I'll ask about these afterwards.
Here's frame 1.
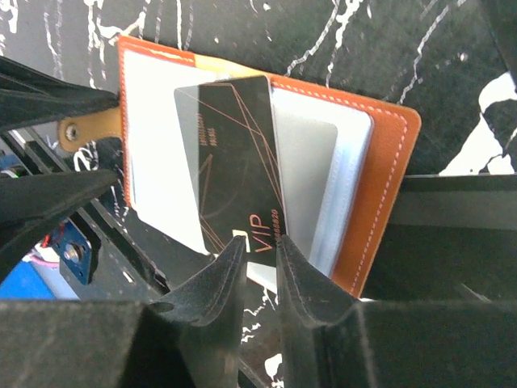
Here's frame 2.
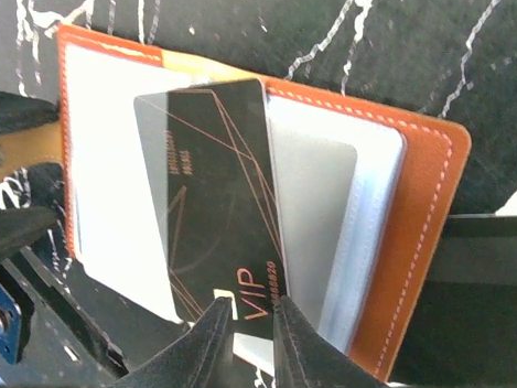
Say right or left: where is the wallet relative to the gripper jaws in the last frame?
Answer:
right
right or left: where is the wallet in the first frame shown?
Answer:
right
